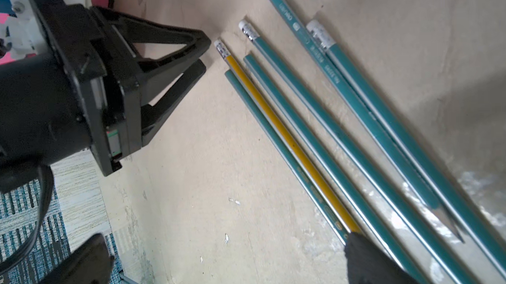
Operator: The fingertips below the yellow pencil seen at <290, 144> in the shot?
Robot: Yes.
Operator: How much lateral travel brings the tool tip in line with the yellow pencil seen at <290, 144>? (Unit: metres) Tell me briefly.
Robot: It comes to 0.043 metres to the right.
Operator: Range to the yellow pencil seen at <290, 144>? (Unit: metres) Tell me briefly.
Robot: That's 0.171 metres.
